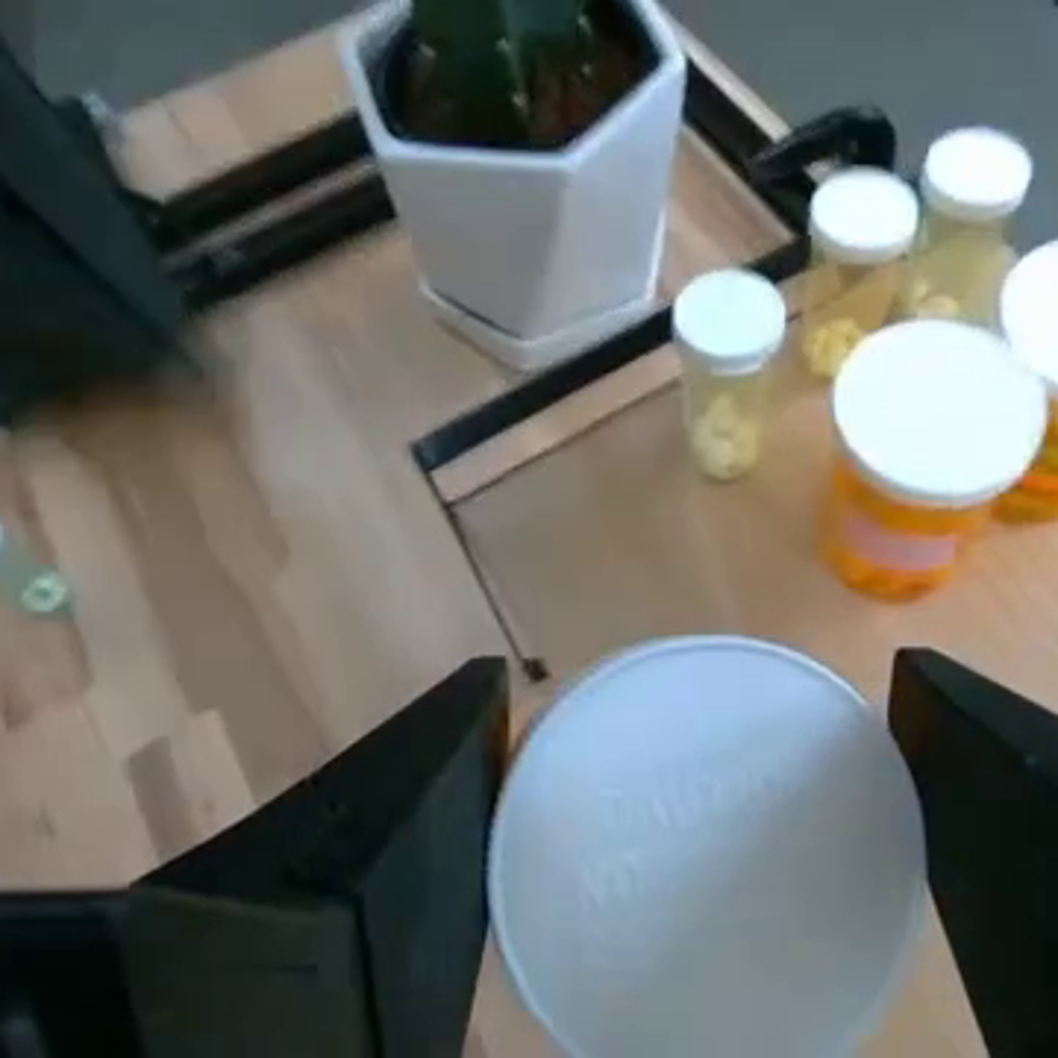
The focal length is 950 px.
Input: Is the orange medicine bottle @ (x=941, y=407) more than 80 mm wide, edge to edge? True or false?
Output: false
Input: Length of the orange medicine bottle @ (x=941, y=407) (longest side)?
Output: about 70 mm
